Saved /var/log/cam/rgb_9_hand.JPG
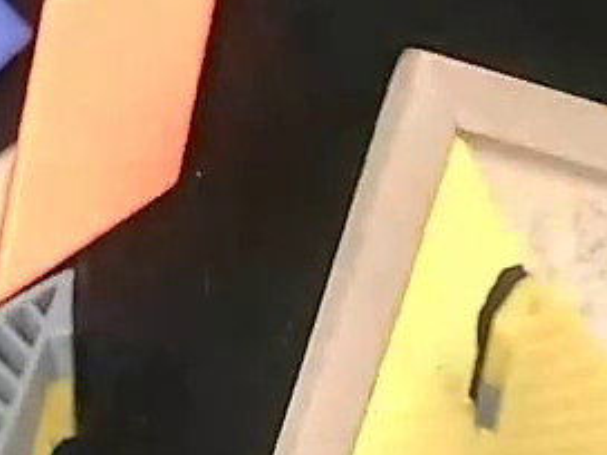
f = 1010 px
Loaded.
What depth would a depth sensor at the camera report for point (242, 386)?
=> Maybe 0.168 m.
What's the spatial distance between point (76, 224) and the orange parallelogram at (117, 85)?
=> approx 0.022 m
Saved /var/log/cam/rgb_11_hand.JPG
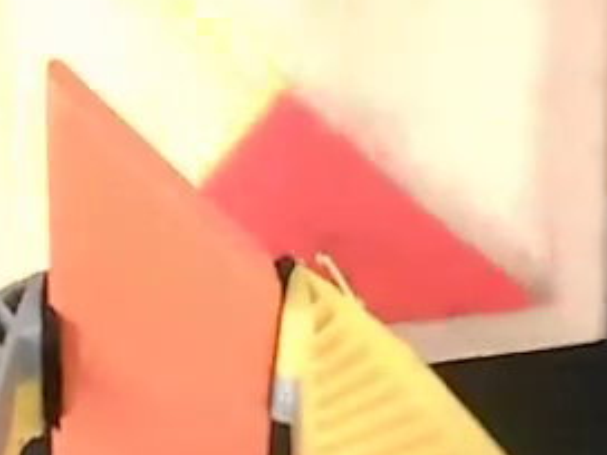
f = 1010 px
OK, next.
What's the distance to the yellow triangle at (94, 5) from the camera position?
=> The depth is 0.174 m.
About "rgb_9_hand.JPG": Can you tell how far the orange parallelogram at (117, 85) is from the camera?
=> 0.149 m.
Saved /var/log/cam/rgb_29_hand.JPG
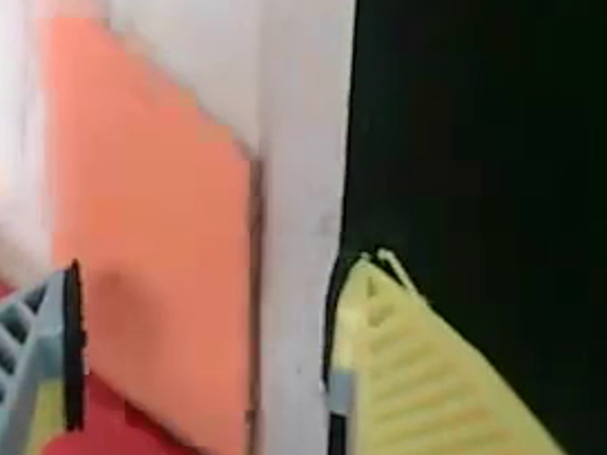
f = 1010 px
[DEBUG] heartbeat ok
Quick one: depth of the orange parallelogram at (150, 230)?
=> Somewhere near 0.130 m.
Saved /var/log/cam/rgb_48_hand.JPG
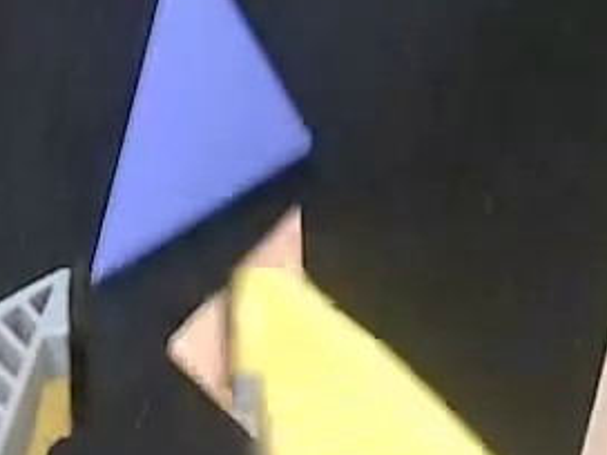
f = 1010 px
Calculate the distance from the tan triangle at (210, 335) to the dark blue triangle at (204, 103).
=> Roughly 0.043 m in a straight line.
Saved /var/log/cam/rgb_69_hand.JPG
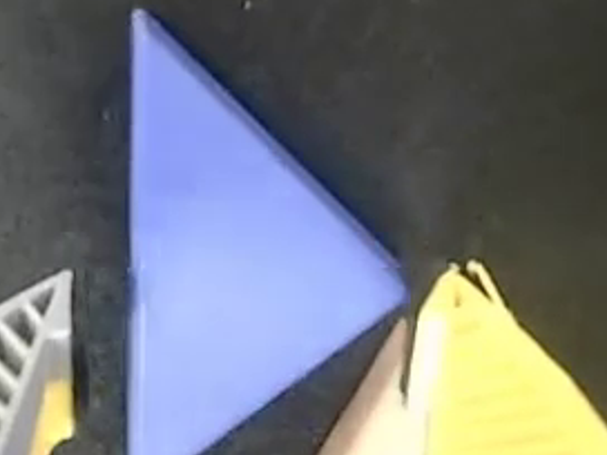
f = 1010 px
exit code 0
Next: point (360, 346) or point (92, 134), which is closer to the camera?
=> Point (92, 134), it seems.
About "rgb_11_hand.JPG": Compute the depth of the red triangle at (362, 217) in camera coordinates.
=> Roughly 0.197 m.
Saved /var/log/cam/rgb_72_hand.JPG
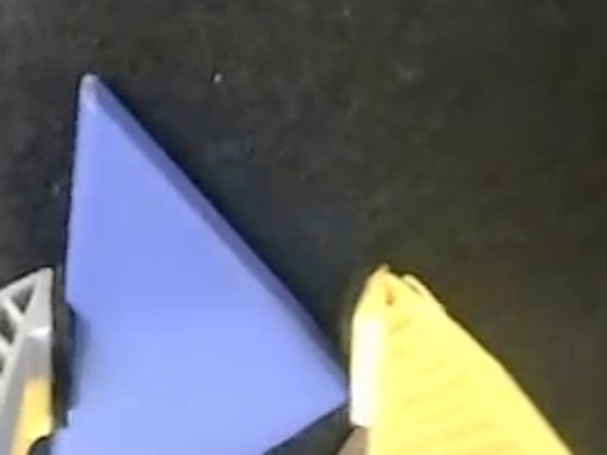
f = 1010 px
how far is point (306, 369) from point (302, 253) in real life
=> Somewhere around 0.014 m.
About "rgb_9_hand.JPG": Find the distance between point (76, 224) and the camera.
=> Its depth is about 0.153 m.
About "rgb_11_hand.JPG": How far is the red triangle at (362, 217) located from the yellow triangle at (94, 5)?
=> They're about 0.065 m apart.
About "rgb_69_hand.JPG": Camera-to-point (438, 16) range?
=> Depth: 0.113 m.
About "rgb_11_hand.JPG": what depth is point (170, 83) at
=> Point (170, 83) sits about 0.182 m away.
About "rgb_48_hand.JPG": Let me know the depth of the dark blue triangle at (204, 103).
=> About 0.186 m.
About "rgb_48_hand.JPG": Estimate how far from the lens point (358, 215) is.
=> It's roughly 0.197 m from the lens.
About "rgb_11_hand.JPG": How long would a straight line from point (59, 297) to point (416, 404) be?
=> I'd say 0.041 m.
